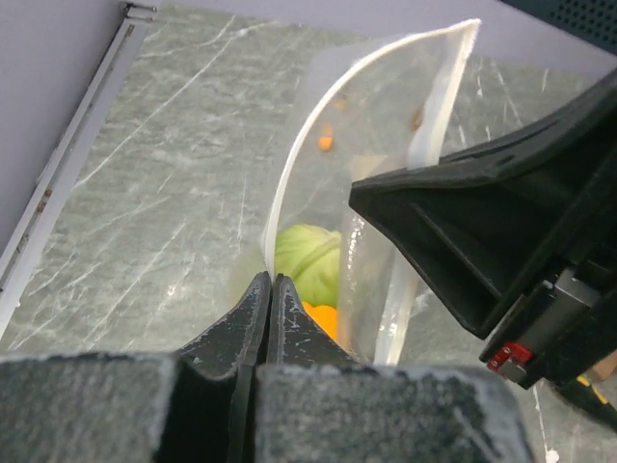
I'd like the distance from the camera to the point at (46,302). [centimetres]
38.3 centimetres.
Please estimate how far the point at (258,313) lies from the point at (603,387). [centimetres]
46.2 centimetres.
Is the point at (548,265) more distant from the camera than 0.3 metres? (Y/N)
N.
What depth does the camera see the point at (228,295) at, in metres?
0.412 metres.
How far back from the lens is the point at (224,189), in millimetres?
477 millimetres.
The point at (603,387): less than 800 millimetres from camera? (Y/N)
Y.
